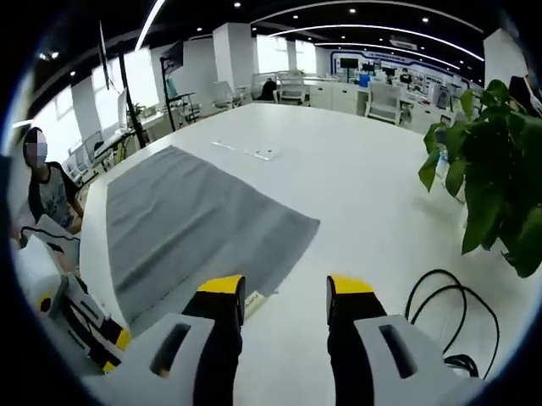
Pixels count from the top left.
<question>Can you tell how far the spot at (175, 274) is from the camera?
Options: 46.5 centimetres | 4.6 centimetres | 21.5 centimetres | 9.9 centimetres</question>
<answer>21.5 centimetres</answer>
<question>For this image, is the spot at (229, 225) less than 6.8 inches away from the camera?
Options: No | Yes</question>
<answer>No</answer>
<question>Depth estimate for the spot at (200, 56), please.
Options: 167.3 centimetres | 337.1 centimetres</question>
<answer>337.1 centimetres</answer>
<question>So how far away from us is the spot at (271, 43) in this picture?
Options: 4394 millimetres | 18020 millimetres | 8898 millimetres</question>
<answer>4394 millimetres</answer>
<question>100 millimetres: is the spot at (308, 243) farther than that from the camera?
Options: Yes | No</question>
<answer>Yes</answer>
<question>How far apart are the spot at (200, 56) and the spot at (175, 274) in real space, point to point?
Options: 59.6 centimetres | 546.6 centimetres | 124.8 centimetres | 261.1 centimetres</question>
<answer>546.6 centimetres</answer>
